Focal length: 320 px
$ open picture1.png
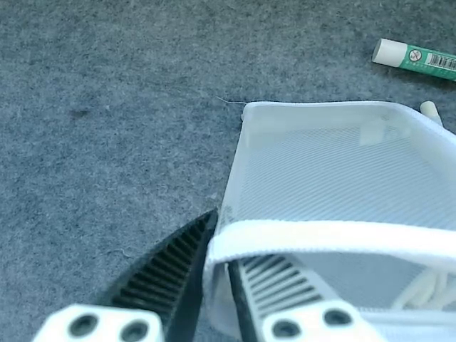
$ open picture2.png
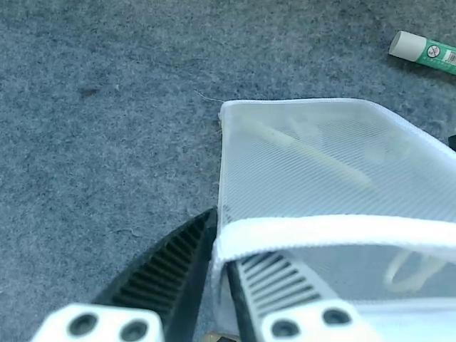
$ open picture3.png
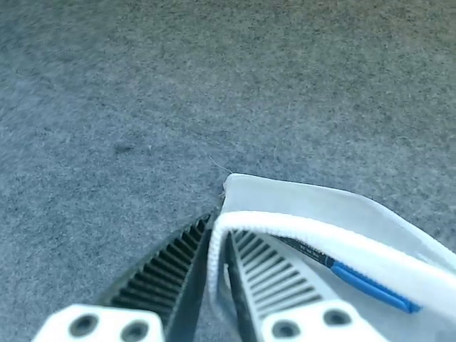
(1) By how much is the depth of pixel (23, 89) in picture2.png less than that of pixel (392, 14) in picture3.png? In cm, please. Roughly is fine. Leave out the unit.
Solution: 6
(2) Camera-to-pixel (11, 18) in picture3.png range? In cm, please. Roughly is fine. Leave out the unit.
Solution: 40
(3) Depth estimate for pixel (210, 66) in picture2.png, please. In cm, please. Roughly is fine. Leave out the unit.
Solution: 30
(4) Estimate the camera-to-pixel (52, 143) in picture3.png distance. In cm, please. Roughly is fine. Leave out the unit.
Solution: 33
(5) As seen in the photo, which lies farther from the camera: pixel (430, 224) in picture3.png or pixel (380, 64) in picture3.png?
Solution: pixel (380, 64) in picture3.png
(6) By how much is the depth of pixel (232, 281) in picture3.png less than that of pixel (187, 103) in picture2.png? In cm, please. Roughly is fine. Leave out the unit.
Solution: 19
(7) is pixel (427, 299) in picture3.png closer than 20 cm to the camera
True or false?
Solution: True.
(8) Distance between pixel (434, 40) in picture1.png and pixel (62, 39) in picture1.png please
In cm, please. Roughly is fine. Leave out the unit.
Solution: 35
